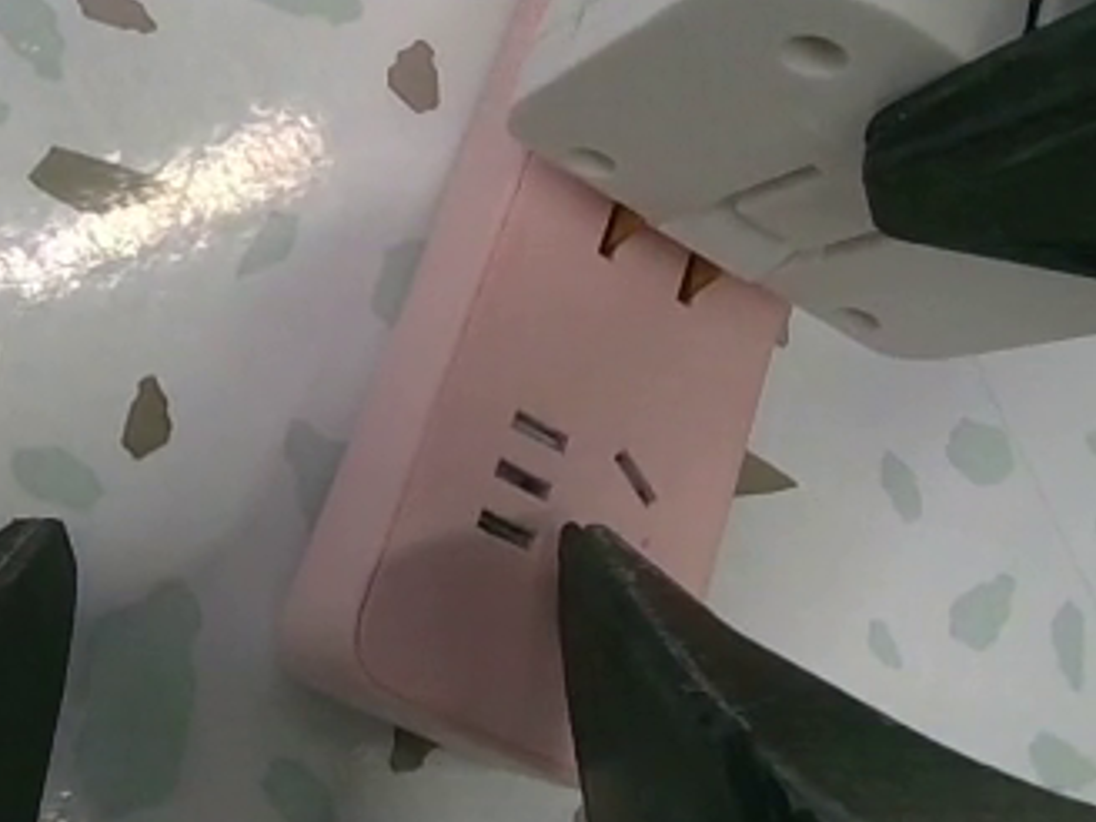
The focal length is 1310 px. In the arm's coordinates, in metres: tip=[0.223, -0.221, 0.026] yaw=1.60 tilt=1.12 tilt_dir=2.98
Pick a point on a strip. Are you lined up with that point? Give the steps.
Strip: at (496, 529)
Spot straight below the gripper: (268, 559)
Offset right in the image ≈ 0.021 m
Offset up in the image ≈ 0.003 m
Image right, in the arm's axes = (cos(yaw), sin(yaw)) = (cos(1.60), sin(1.60)) = (-0.029, 1.000)
Image up, in the arm's axes = (-sin(yaw), cos(yaw)) = (-1.000, -0.029)
Move = offset right × image right + offset up × image up = 0.021 × (-0.029, 1.000) + 0.003 × (-1.000, -0.029) = (-0.004, 0.021) m
Target = tip + move = (0.223, -0.221) + (-0.004, 0.021) = (0.219, -0.200) m
Length of the move = √((-0.004)² + 0.021²) = 0.021 m
Lined up (within 0.02 m)? 0.021 ≥ 0.02, so no
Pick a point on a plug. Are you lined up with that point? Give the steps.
Plug: at (746, 75)
Spot straight below the gripper: (268, 559)
Offset right in the image ≈ 0.023 m
Offset up in the image ≈ 0.039 m
Image right, in the arm's axes = (cos(yaw), sin(yaw)) = (cos(1.60), sin(1.60)) = (-0.029, 1.000)
Image up, in the arm's axes = (-sin(yaw), cos(yaw)) = (-1.000, -0.029)
Move = offset right × image right + offset up × image up = 0.023 × (-0.029, 1.000) + 0.039 × (-1.000, -0.029) = (-0.040, 0.022) m
Target = tip + move = (0.223, -0.221) + (-0.040, 0.022) = (0.183, -0.199) m
Length of the move = √((-0.040)² + 0.022²) = 0.046 m
Lined up (within 0.02 m)? 0.046 ≥ 0.02, so no
